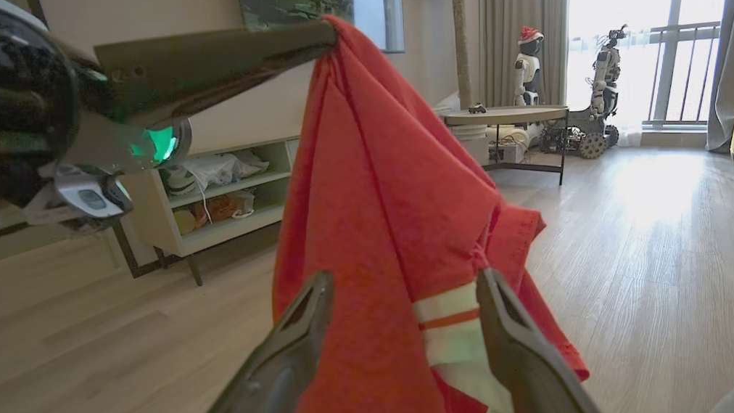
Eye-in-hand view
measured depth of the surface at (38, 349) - 1.11 m
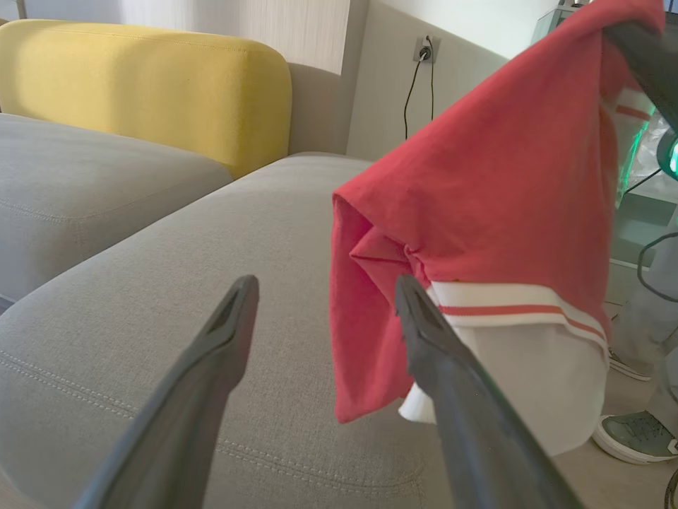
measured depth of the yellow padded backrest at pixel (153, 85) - 0.99 m
